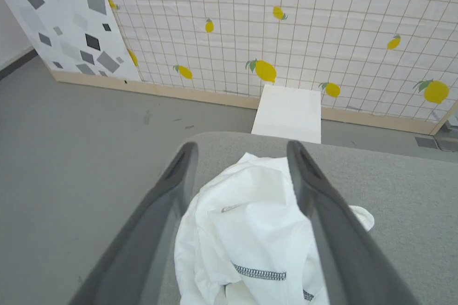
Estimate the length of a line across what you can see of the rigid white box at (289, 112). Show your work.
Actual size: about 21.7 cm
Edges: (258, 108), (321, 117)
Size in the image = sqrt((321 - 258)^2 + (117 - 108)^2) = 64 px
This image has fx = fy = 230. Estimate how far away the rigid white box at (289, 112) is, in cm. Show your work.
Depth = focal length * actual size / size in the image = 230 * 21.7 / 64 = 78.0 cm
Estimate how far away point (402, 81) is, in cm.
75.6
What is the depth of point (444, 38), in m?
0.63
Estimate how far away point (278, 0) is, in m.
0.67
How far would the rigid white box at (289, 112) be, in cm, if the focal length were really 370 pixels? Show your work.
Depth = focal length * actual size / size in the image = 370 * 21.7 / 64 = 125.5 cm
